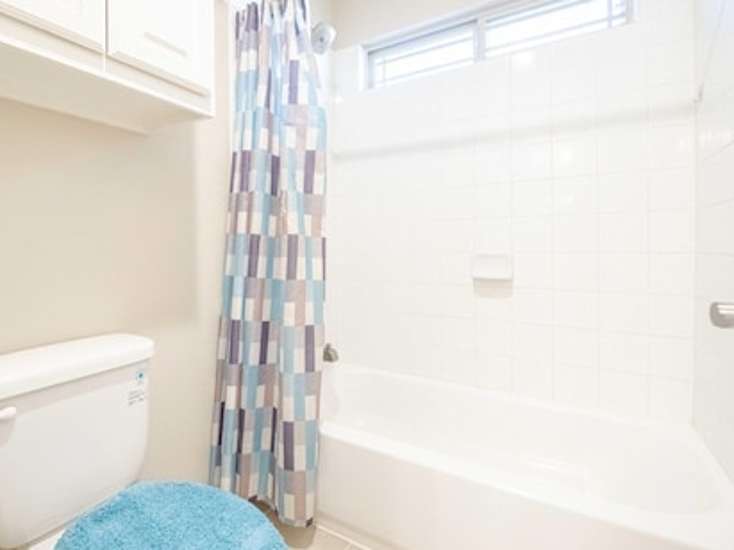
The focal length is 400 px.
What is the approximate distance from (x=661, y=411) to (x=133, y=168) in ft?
6.60

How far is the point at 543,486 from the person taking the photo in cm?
123

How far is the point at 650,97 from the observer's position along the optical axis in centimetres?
161

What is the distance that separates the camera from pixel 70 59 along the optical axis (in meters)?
0.67

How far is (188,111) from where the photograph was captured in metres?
0.94

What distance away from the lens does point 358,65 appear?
210 centimetres

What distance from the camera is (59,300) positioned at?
36.4 inches

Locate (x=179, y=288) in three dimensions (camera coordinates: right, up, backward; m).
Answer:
(-0.63, -0.04, -1.26)

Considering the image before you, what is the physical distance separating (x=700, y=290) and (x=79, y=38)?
6.32 ft

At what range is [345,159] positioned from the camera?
217 cm

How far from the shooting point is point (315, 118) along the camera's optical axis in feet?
4.53

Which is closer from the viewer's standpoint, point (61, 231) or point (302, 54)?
point (61, 231)

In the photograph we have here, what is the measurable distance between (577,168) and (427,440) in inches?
53.1

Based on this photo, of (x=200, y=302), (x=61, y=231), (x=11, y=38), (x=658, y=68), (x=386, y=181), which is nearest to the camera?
(x=11, y=38)

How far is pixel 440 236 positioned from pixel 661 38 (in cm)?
108

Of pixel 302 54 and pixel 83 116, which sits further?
pixel 302 54

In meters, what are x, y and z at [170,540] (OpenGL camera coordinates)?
(-0.37, -0.49, -0.74)

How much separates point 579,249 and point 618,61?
0.73 meters

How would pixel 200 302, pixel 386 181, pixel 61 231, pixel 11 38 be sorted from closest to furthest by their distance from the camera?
pixel 11 38 < pixel 61 231 < pixel 200 302 < pixel 386 181

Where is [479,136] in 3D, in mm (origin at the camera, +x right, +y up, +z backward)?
(483, 635, -1869)

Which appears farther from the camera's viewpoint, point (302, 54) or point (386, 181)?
point (386, 181)

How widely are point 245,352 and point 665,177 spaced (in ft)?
5.38

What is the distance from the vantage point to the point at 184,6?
85cm
